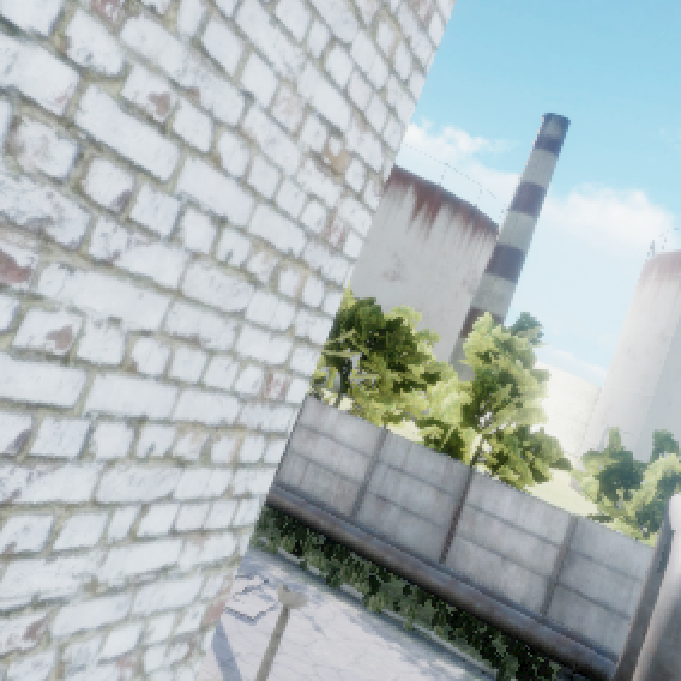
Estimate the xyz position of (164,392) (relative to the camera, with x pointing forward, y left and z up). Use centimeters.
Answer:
(469, 108, -29)

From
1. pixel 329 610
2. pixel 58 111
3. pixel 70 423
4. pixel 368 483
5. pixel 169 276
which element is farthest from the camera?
pixel 368 483

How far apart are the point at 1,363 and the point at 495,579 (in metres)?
20.9

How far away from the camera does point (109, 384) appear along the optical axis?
420 centimetres

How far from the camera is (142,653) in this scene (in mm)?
5561

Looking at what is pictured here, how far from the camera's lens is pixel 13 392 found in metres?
3.60

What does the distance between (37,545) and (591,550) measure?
65.5 ft

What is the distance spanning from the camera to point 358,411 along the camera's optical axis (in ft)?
95.5

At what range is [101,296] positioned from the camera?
3.89 meters

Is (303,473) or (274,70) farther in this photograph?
(303,473)

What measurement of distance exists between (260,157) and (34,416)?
6.70 feet

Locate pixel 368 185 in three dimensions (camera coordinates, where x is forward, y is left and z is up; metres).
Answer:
(6.20, -0.21, 1.29)

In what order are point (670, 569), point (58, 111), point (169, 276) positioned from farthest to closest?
point (670, 569)
point (169, 276)
point (58, 111)

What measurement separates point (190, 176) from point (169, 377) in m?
1.26

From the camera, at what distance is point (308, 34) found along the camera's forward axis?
4691 millimetres

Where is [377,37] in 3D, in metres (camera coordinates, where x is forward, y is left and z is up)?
(5.50, -0.27, 2.28)

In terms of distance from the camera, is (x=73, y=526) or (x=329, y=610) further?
(x=329, y=610)

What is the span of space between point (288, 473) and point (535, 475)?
25.5 feet

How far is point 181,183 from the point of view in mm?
4117

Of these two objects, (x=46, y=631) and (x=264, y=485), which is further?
(x=264, y=485)

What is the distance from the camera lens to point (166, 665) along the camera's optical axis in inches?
234

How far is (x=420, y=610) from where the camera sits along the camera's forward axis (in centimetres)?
2142

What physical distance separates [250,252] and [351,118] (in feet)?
4.58
